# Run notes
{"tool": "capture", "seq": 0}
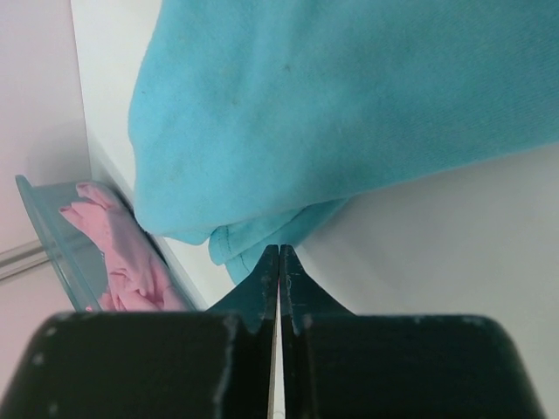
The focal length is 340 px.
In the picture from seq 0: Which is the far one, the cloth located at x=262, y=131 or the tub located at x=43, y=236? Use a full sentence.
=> Of the two, the cloth located at x=262, y=131 and the tub located at x=43, y=236, the farther is the tub.
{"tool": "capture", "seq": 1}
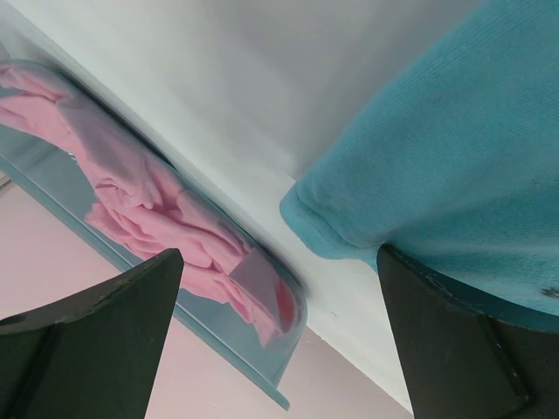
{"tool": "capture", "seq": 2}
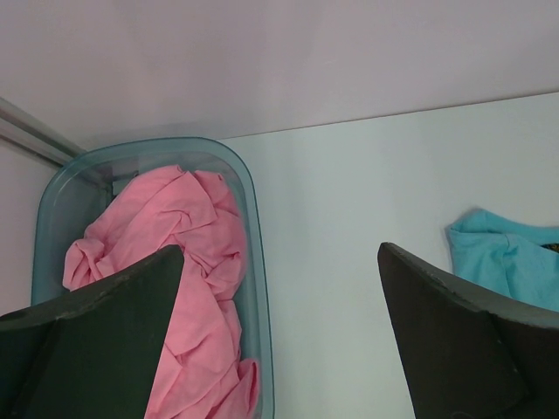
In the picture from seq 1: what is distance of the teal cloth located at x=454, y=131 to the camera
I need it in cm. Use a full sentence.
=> The teal cloth located at x=454, y=131 is at a depth of 8.5 centimeters.
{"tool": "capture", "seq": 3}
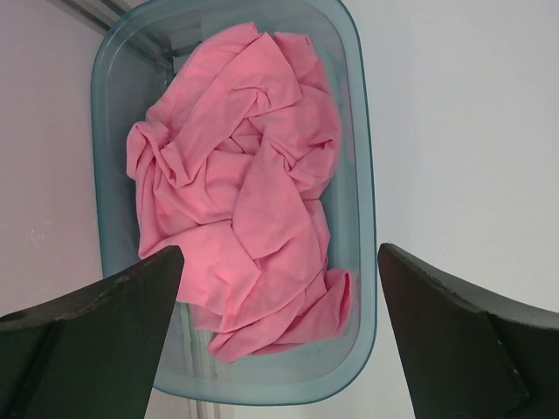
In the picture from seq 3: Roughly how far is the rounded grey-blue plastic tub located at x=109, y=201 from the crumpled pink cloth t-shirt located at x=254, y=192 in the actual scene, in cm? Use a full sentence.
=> The rounded grey-blue plastic tub located at x=109, y=201 and the crumpled pink cloth t-shirt located at x=254, y=192 are 14.2 centimeters apart.
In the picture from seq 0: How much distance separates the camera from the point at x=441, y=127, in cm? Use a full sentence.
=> The point at x=441, y=127 lies at roughly 8.6 centimeters from the camera.
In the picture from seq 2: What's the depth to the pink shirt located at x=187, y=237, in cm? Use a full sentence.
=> Measured from the camera, the pink shirt located at x=187, y=237 is 42.2 centimeters away.
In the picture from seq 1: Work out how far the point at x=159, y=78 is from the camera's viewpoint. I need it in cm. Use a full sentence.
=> Along the camera's viewing axis, the point at x=159, y=78 is 17.1 centimeters out.
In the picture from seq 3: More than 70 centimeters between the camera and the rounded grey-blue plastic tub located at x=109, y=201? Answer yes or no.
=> No.
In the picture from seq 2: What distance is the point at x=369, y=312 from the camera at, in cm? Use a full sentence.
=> Looking through the camera, the point at x=369, y=312 is about 40.9 centimeters away.
